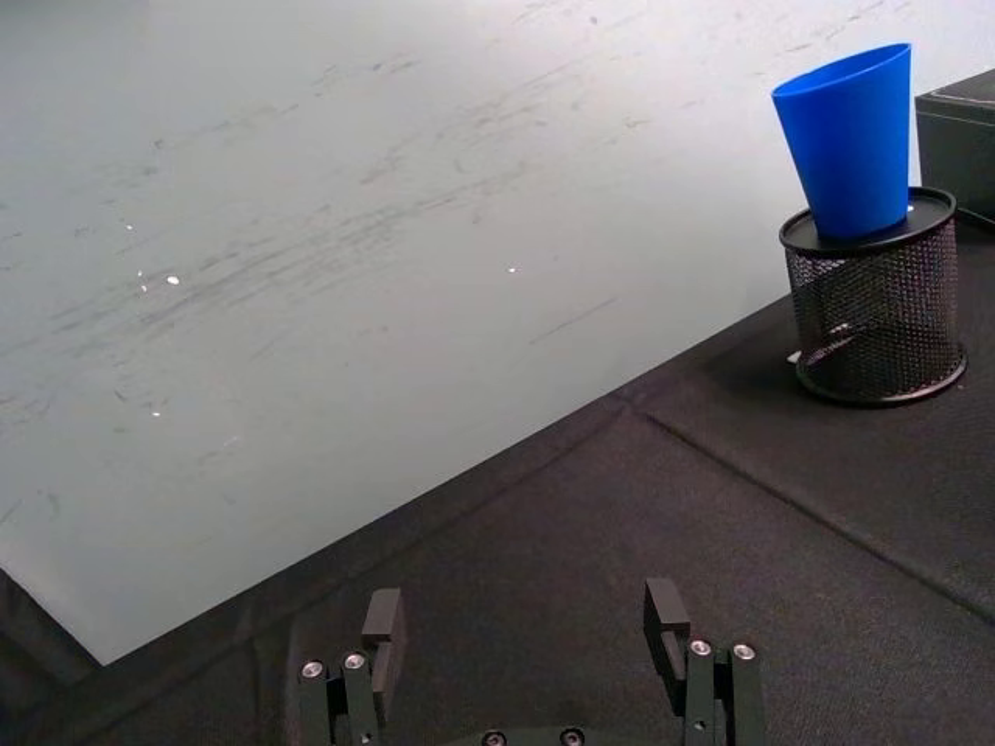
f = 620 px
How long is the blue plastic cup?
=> 0.093 m
